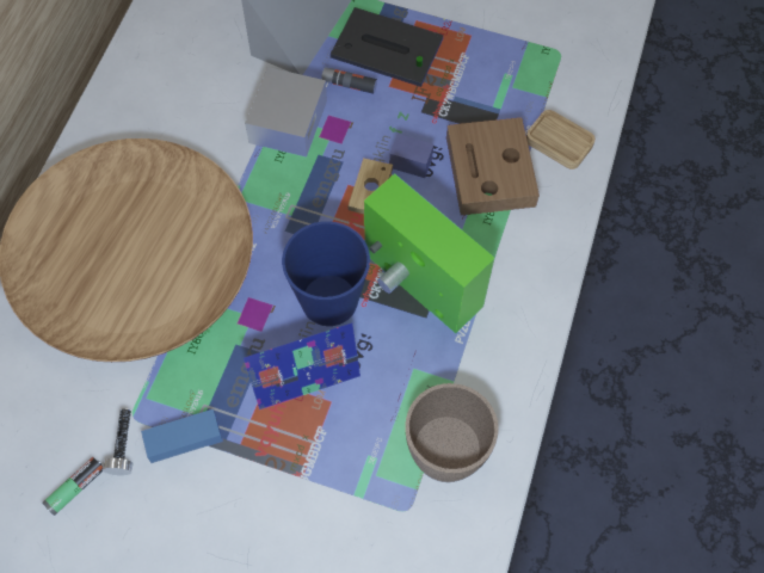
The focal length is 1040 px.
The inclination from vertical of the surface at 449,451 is 90 degrees.
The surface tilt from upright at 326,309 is 8 degrees.
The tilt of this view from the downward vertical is 26 degrees.
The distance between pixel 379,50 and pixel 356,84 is 6.2 cm.
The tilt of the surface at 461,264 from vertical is 90 degrees.
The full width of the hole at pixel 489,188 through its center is 1.9 cm.
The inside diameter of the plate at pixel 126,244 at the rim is 27.1 cm.
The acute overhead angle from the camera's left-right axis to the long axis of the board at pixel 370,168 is 75 degrees.
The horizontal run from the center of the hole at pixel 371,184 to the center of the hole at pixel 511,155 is 16.1 cm.
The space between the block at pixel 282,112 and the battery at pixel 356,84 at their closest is 2.1 cm.
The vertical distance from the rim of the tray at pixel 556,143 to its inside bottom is 1.0 cm.
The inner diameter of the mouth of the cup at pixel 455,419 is 8.2 cm.
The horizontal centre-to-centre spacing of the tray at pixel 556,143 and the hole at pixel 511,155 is 7.2 cm.
